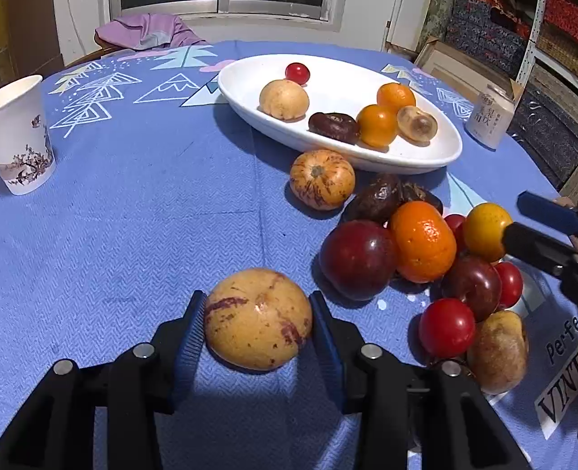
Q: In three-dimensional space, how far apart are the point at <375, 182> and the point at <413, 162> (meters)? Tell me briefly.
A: Roughly 0.047 metres in a straight line.
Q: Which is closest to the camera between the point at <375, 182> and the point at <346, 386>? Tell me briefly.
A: The point at <346, 386> is in front.
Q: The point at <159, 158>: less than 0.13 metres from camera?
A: No
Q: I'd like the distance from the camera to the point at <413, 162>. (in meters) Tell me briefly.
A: I'd say 0.174 metres.
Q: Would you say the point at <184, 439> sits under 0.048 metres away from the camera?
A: No
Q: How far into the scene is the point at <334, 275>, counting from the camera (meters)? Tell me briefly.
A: Looks like 0.129 metres.
